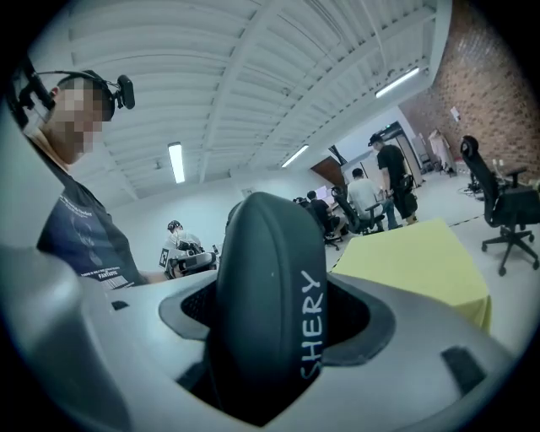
- Between point (223,209) and point (273,139), what's the distance? In metres, please. Round it.
- My estimate is 2.2 metres.
- What is the true 3D distance from point (188,189) to point (205,192)? In metres, please. Round it.
- Around 0.5 metres.
- What's the depth to point (339,180)? In metres, please. Round it.
- That's 6.2 metres.
